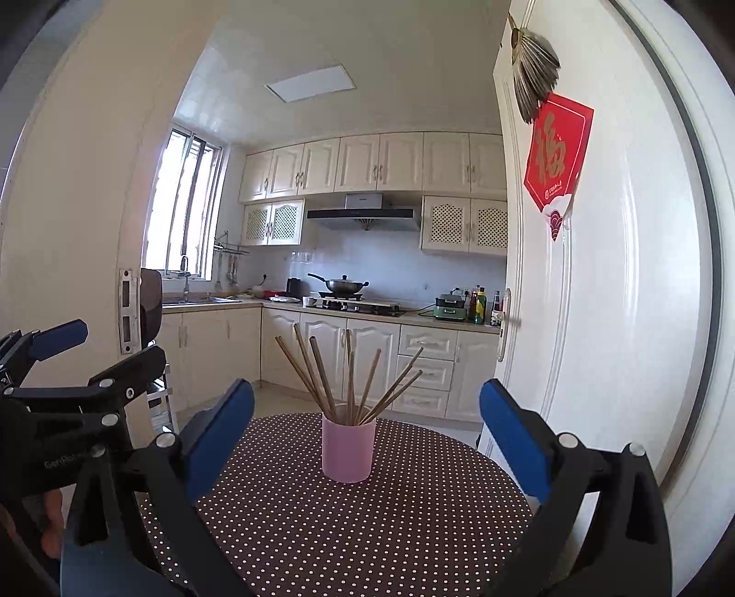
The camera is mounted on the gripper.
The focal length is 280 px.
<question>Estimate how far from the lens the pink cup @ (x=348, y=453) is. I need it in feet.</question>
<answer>roughly 1.2 feet</answer>
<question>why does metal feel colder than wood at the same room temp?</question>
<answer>Metal conducts heat away from your skin faster than wood does.</answer>
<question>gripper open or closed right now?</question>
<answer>Open, jaws wide apart</answer>
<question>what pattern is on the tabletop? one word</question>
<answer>Dotted</answer>
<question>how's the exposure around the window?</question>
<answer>The window is overexposed, with the view outside washed out to white.</answer>
